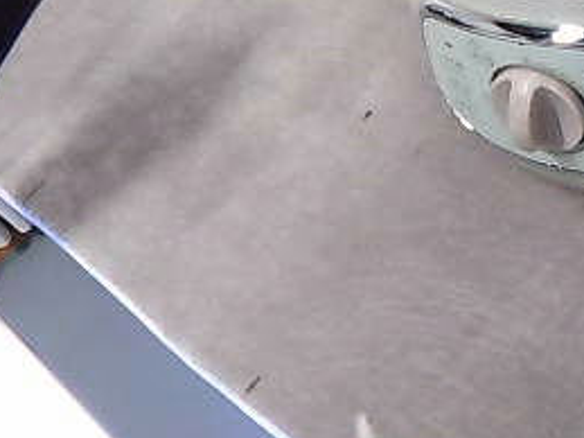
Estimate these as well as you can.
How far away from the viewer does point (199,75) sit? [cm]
59.7 centimetres

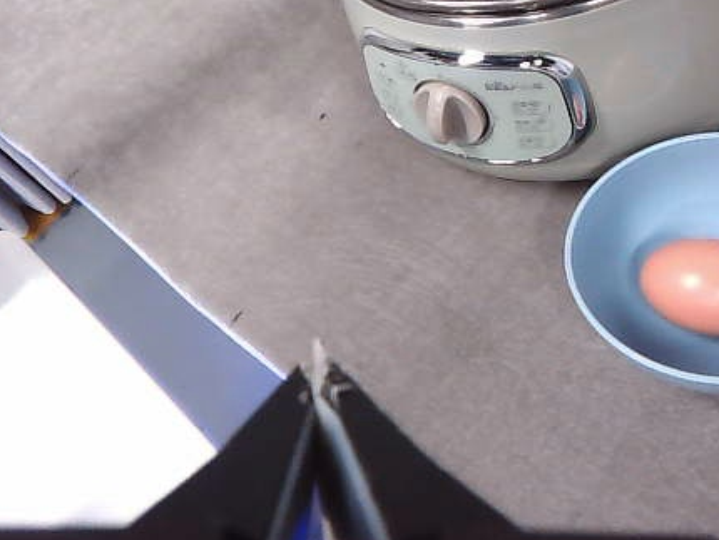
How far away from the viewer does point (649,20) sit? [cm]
31.1 centimetres

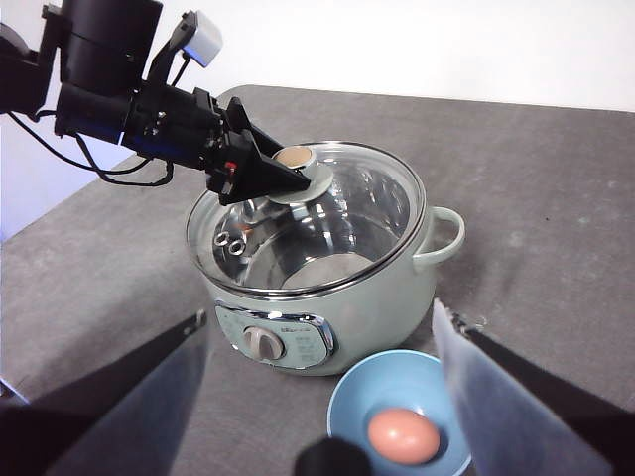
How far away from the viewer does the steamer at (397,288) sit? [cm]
38.9 centimetres

